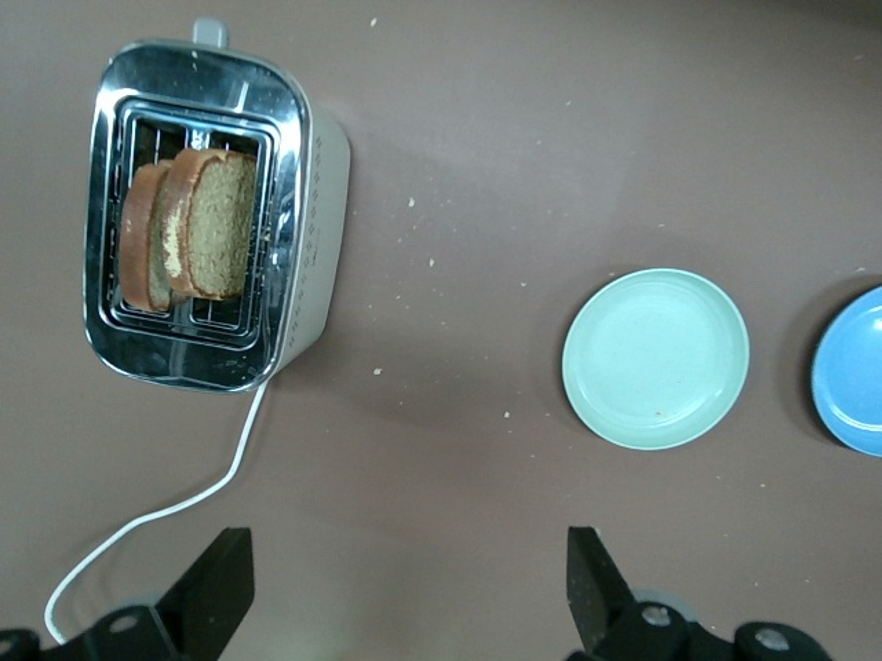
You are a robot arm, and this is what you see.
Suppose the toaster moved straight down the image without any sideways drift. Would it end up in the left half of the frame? yes
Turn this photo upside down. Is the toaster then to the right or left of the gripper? right
